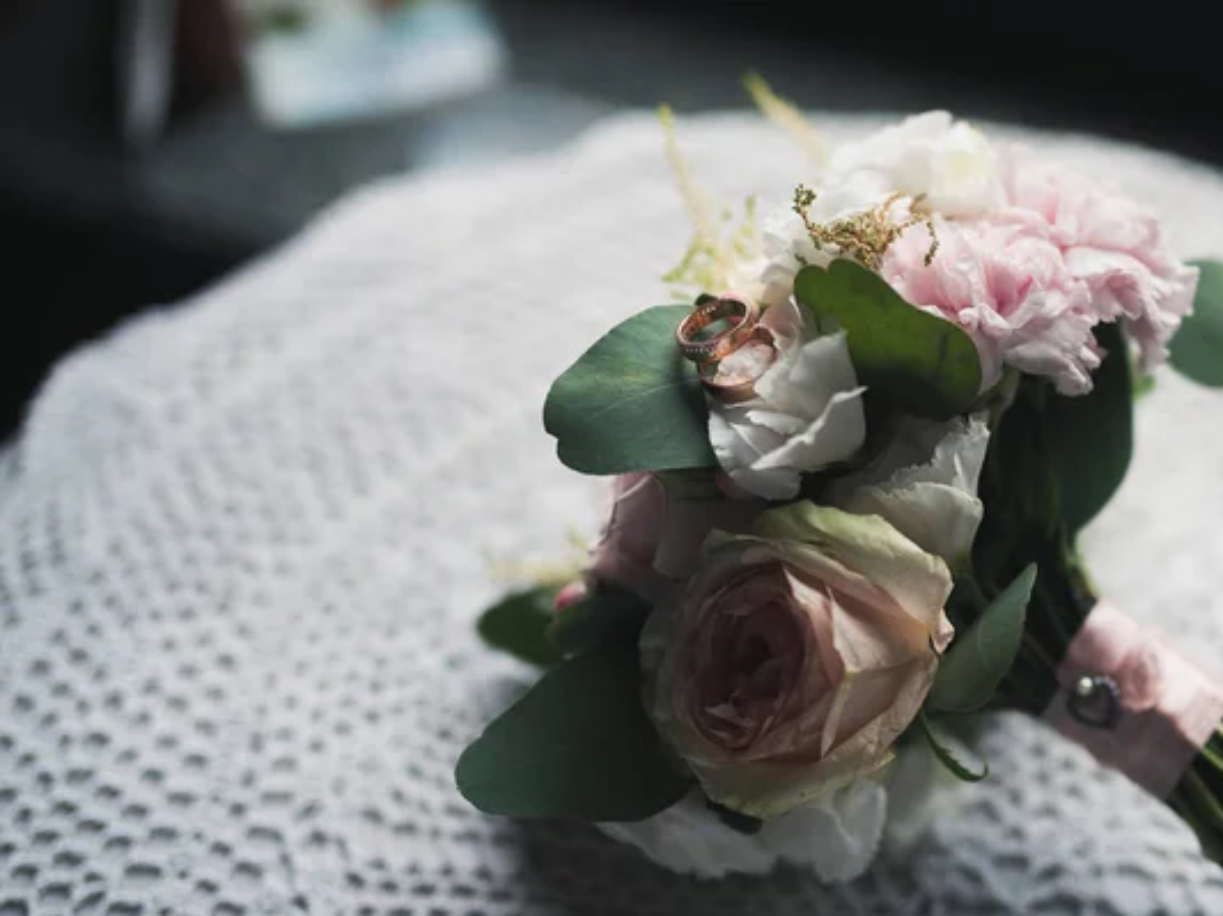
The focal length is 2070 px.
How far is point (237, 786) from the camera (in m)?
0.586
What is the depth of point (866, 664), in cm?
47.2
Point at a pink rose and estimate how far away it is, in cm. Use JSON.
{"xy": [797, 655], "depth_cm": 48.5}
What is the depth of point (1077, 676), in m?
0.545
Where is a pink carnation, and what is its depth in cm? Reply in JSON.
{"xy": [1003, 295], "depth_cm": 49.7}
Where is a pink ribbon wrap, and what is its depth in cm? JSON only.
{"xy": [1143, 701], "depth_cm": 54.3}
